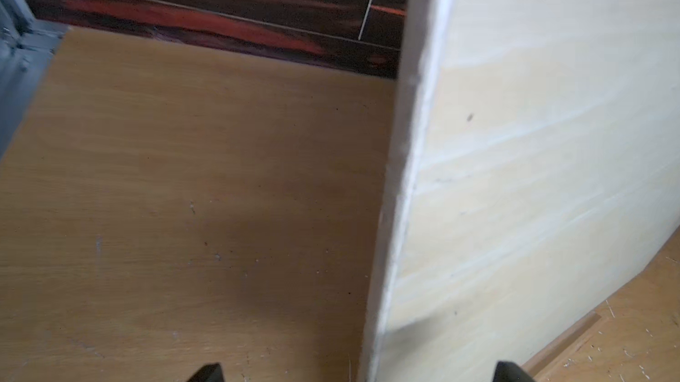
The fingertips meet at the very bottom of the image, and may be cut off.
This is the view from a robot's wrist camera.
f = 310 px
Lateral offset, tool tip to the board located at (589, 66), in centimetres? Estimate: 6.1 centimetres to the right.
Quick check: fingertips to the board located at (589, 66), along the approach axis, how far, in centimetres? Around 2.3 centimetres to go.
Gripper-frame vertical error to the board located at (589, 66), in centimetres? Go 8.3 centimetres up.
